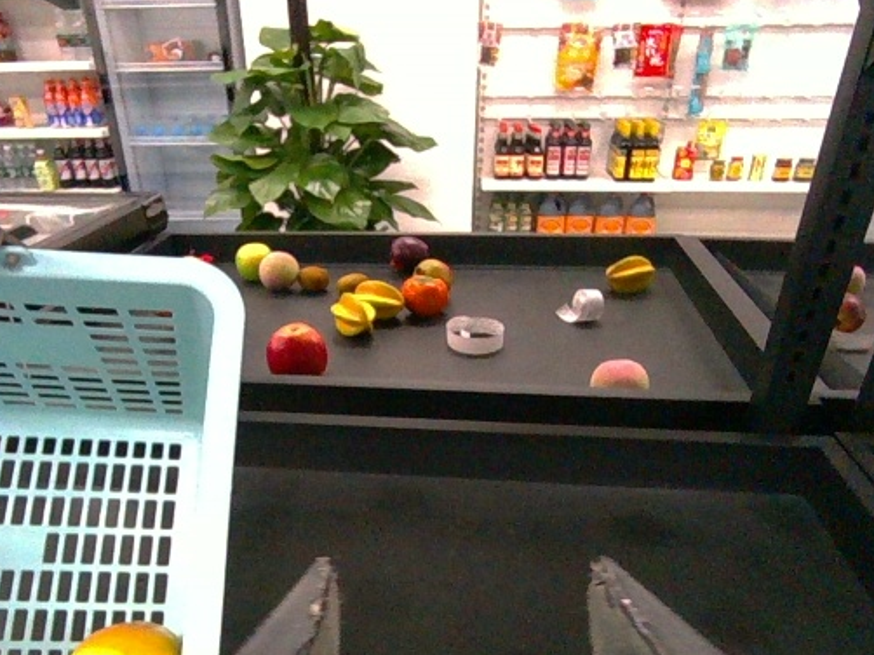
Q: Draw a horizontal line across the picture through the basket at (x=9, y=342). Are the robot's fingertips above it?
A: No.
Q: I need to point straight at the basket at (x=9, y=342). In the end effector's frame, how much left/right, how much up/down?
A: Move 25.9cm to the left and 11.1cm down.
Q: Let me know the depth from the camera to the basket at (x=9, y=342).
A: About 44.9cm.
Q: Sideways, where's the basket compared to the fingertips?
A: Something like 25.9cm to the left.
